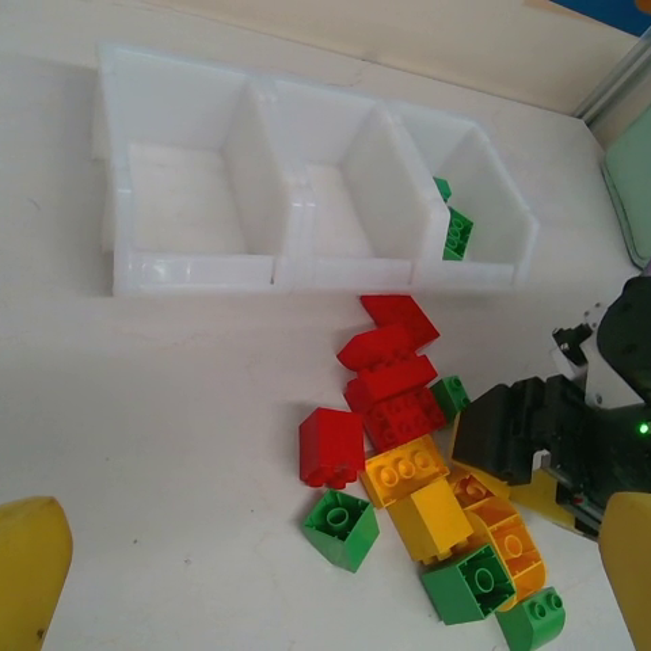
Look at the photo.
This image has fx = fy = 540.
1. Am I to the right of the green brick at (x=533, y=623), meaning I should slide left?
No
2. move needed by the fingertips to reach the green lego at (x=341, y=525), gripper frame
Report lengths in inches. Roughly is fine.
Right by 0 inches, down by 7 inches, forward by 6 inches
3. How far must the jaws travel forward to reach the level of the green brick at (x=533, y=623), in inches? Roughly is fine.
Approx. 6 inches
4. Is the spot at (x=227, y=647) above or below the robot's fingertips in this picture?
Below
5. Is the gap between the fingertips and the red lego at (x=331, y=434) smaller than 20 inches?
Yes
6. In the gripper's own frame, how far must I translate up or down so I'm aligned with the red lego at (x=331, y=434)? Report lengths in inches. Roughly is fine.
Down by 5 inches
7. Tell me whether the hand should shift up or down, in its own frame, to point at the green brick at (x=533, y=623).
Down
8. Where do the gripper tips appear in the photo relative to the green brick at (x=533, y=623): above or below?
Above
